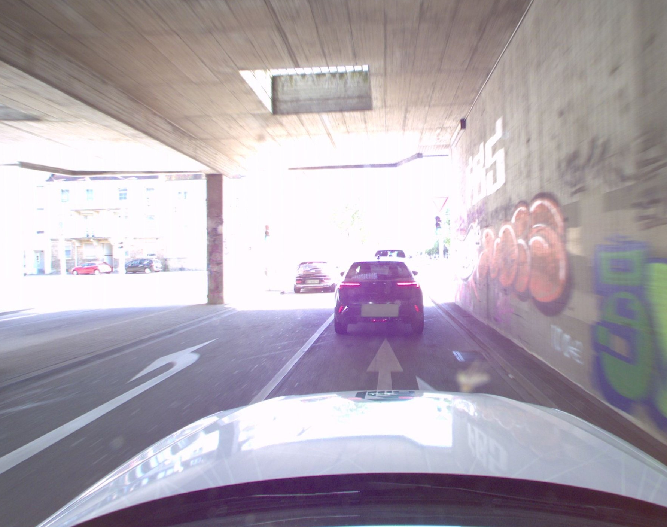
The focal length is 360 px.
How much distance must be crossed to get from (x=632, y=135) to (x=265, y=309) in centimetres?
969

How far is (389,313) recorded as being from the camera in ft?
21.5

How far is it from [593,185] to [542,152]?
131 cm

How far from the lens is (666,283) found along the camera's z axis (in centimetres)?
237

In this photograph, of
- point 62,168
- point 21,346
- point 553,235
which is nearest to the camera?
point 553,235

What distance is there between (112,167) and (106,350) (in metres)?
10.0

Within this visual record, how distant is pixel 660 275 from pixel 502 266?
3662mm

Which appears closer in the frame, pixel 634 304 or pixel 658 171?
pixel 658 171

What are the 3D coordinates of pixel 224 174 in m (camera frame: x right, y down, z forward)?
(-3.33, -2.78, 11.98)

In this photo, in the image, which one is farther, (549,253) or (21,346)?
(21,346)

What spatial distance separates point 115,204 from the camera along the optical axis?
157ft

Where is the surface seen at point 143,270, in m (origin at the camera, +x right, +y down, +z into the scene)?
(-20.52, 0.63, 43.53)

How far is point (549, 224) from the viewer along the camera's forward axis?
13.9 feet

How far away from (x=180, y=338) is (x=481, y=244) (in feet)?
20.8

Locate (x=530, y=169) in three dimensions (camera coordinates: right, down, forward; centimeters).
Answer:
(279, -131, 474)

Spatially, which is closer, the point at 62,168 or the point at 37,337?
the point at 37,337

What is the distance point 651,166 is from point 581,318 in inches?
67.4

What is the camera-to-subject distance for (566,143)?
12.3 ft

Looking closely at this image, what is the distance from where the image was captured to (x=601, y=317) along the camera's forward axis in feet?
10.5

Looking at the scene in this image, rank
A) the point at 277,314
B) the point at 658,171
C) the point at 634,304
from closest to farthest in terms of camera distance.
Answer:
the point at 658,171 < the point at 634,304 < the point at 277,314

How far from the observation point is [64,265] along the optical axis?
15.3 meters

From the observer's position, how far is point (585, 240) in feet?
11.1

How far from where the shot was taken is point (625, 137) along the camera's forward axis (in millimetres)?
2748
